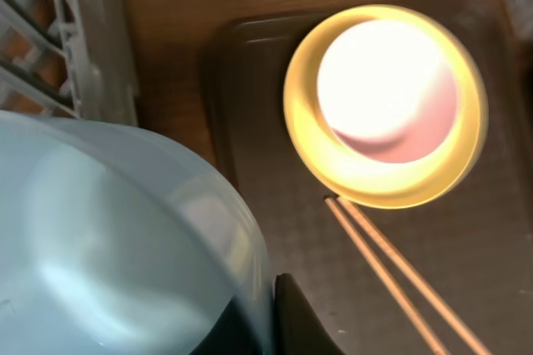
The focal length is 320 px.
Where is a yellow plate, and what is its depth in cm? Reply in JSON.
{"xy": [384, 185], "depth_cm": 29.0}
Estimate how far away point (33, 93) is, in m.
0.266
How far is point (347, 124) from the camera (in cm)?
29.5
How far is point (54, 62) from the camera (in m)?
0.270
